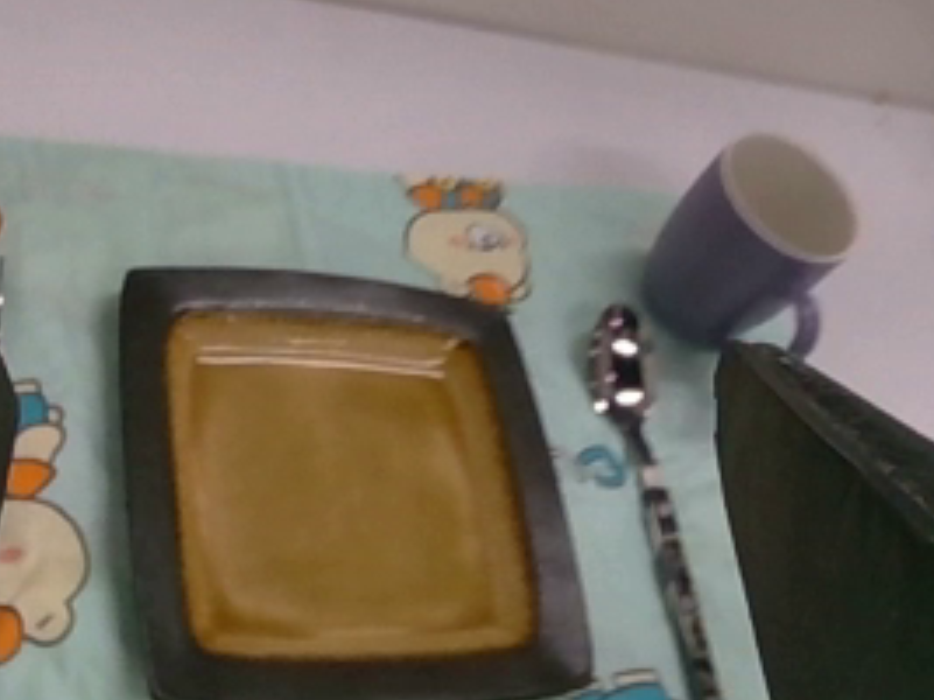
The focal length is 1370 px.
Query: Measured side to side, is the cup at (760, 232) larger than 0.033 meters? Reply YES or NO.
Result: YES
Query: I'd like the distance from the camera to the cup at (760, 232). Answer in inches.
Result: Roughly 26.0 inches
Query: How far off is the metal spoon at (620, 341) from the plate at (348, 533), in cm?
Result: Roughly 18.7 centimeters
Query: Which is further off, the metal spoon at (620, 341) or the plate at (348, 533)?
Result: The metal spoon
